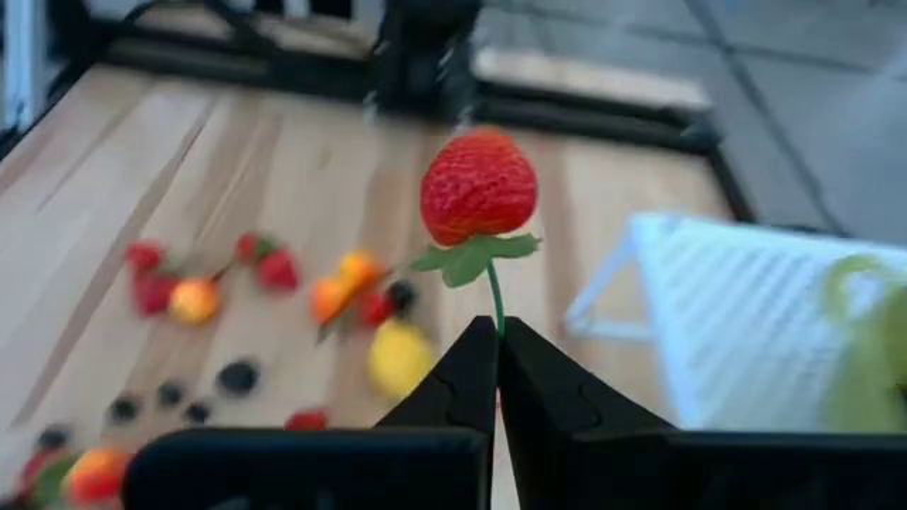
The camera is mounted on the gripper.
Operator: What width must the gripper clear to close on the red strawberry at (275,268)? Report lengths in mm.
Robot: 28mm
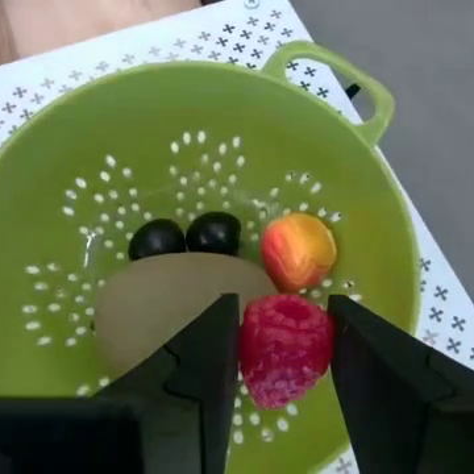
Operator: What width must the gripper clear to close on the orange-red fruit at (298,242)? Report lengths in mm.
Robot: 31mm
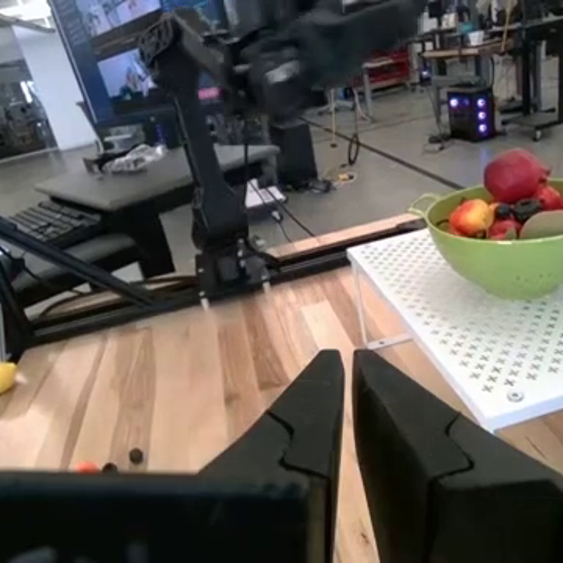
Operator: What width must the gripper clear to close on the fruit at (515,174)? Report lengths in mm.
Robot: 50mm
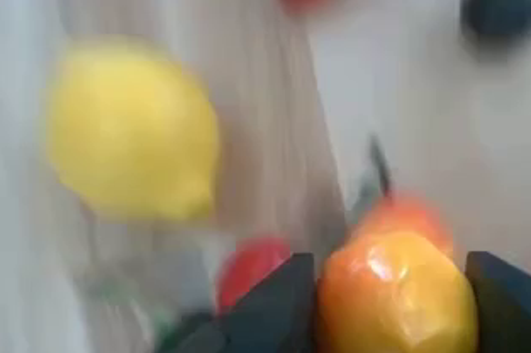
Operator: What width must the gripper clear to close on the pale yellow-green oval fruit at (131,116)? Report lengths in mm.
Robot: 44mm
